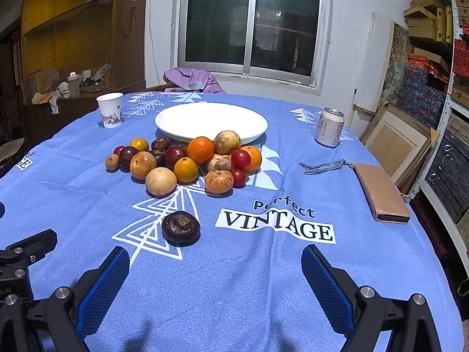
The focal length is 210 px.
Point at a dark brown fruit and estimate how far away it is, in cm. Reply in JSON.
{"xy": [179, 226], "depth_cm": 22.9}
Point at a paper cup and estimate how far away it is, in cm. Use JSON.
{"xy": [110, 101], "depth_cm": 46.0}
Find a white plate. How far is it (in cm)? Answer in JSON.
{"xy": [191, 120], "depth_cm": 52.7}
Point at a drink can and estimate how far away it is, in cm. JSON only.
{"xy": [331, 120], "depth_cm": 44.1}
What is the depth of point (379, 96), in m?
1.19
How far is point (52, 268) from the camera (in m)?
0.18
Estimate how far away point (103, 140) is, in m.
0.44
